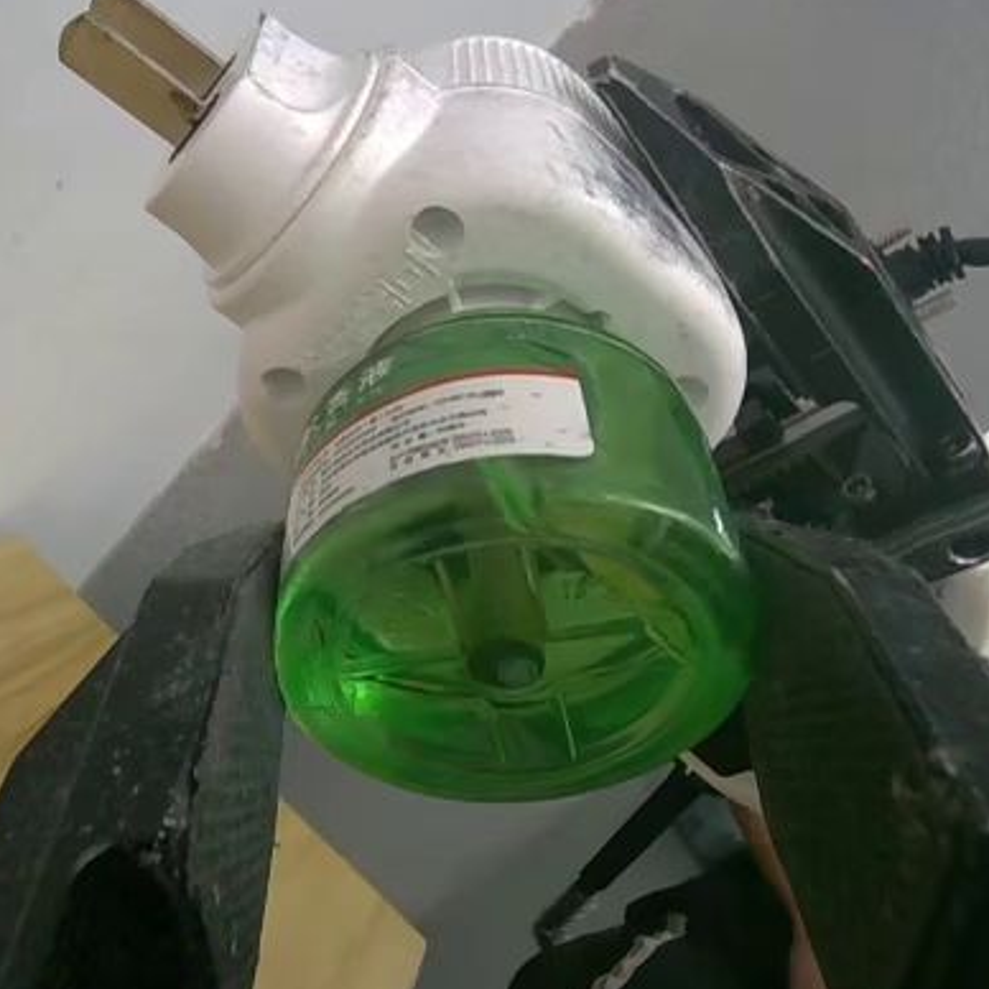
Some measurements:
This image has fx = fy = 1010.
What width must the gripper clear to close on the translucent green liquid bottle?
4.0 centimeters.
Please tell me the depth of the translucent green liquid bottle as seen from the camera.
8.9 centimeters.
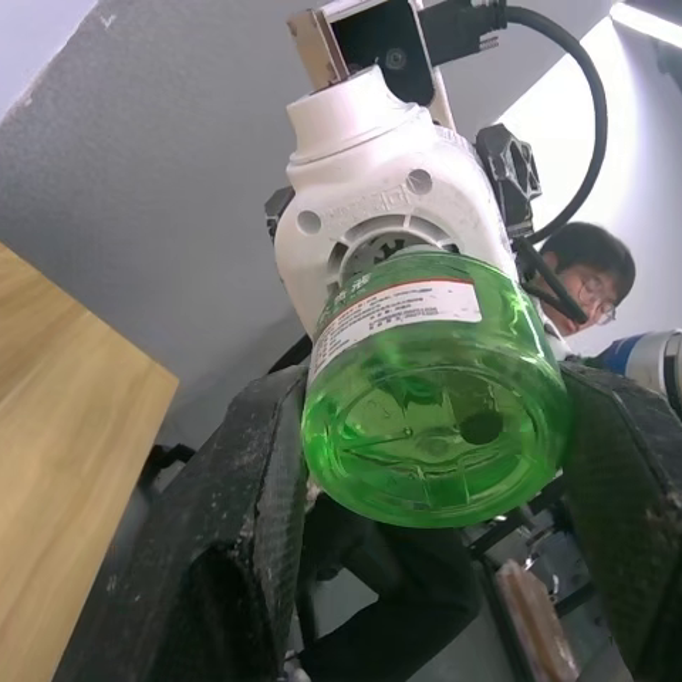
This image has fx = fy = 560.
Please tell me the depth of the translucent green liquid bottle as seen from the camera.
9.0 centimeters.
